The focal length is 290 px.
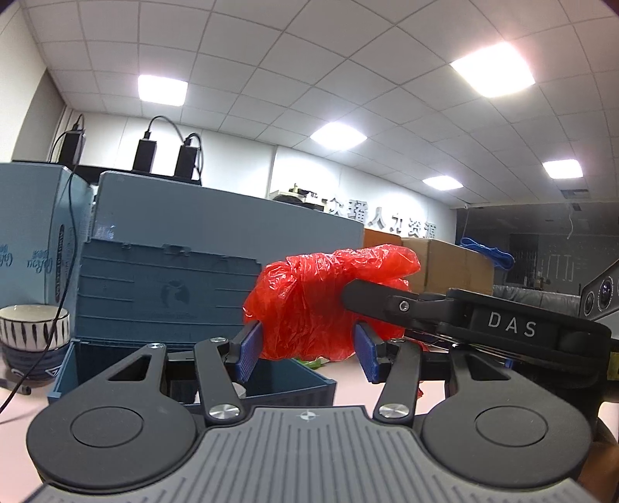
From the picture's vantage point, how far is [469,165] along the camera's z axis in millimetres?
3634

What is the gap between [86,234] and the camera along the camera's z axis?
0.394 meters

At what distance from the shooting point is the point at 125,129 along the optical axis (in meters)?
3.151

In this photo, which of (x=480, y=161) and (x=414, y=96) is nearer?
(x=414, y=96)

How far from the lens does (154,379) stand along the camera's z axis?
0.070 m

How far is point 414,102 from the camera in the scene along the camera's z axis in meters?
2.482

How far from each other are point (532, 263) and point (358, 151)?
4.610 metres

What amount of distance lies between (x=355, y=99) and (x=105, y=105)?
10.682 feet

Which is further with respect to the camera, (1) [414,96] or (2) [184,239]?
(1) [414,96]

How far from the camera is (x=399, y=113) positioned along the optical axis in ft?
9.089

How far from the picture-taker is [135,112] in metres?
3.090

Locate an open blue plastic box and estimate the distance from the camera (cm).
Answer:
[271,381], 29.1 cm

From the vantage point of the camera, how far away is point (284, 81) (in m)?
2.491

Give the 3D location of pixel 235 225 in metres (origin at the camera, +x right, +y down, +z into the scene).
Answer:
(-0.107, -0.051, 0.419)

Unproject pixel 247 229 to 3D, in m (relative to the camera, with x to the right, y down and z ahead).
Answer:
(-0.091, -0.045, 0.428)

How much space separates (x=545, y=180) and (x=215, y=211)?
4.847 metres

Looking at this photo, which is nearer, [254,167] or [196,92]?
[196,92]

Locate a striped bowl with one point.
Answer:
(32,329)

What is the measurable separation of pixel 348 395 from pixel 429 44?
2.323 m
